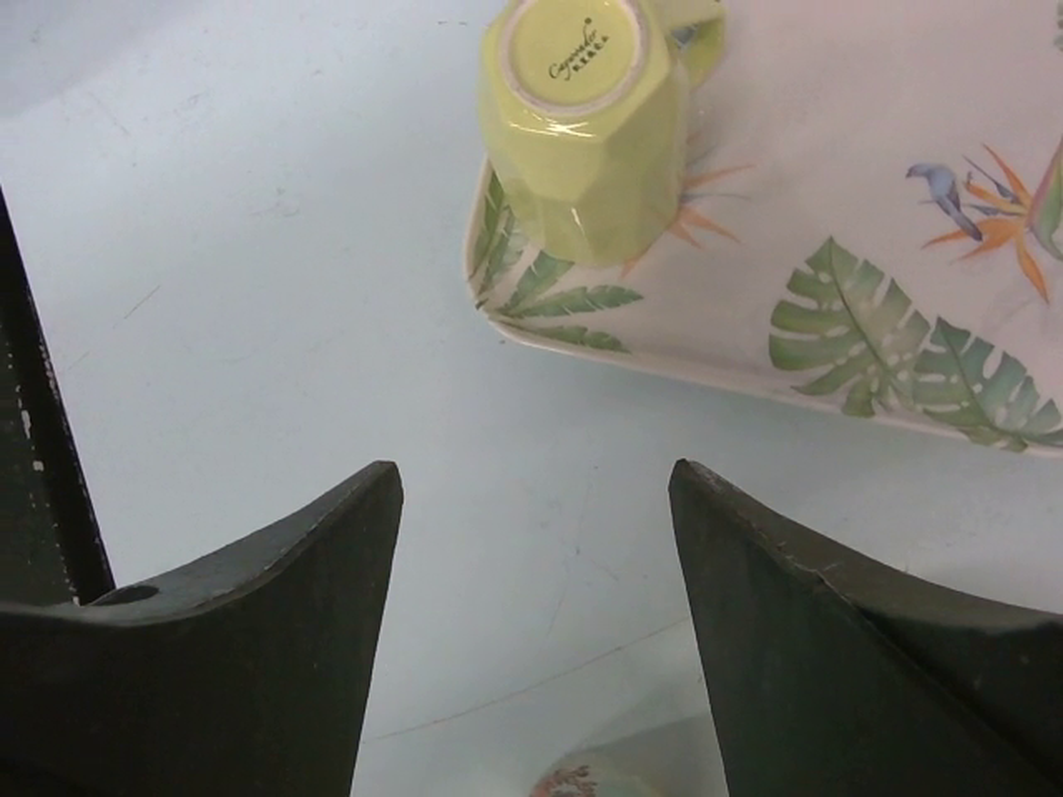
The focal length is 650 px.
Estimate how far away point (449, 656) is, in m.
0.31
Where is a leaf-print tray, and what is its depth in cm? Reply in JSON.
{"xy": [857, 261], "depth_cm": 29.9}
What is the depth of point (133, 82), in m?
0.37
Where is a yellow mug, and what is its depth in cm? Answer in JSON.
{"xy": [588, 82], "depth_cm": 21.1}
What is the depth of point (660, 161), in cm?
24.4
